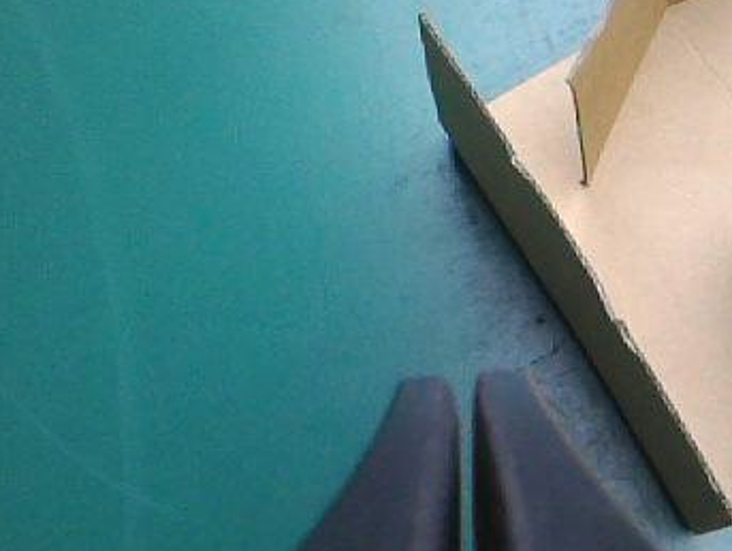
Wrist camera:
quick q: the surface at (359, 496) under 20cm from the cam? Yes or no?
Yes

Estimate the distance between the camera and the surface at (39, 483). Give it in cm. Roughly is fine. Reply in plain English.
It's about 42cm away.

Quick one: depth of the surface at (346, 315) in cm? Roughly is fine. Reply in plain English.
It's about 41cm away.

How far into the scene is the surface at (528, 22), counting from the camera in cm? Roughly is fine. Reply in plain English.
Approximately 42cm.

